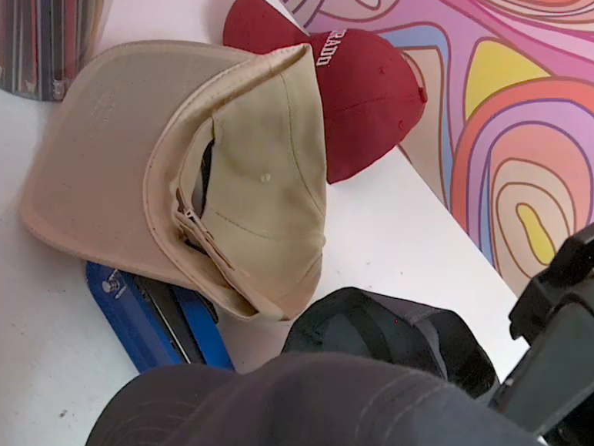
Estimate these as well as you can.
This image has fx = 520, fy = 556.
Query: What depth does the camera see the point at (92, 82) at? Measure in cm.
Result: 41.4
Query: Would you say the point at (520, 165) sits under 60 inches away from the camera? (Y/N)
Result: Y
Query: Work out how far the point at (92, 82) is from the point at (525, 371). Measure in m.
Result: 0.372
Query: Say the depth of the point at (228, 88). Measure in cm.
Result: 41.0
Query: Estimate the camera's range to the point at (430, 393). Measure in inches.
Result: 3.7
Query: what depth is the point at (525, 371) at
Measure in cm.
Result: 13.1
